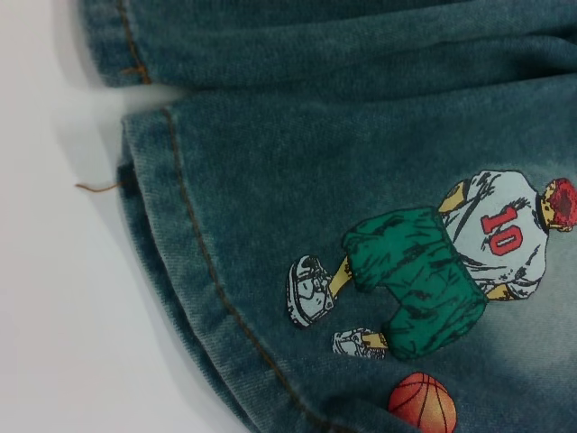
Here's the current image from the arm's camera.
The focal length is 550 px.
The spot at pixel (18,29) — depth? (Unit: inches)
7.4 in
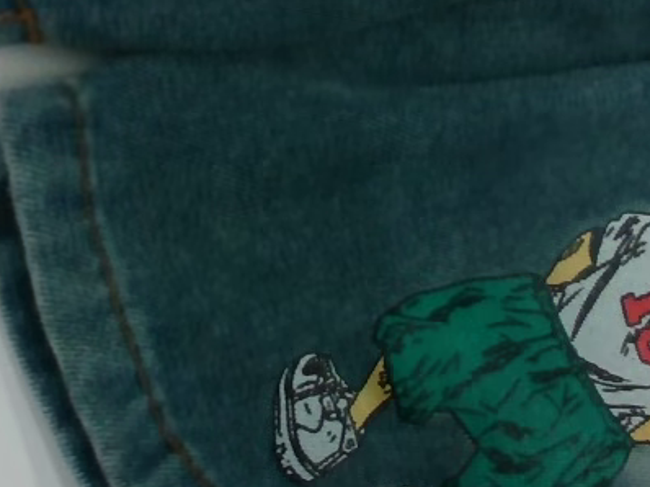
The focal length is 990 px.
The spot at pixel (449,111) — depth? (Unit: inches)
9.7 in
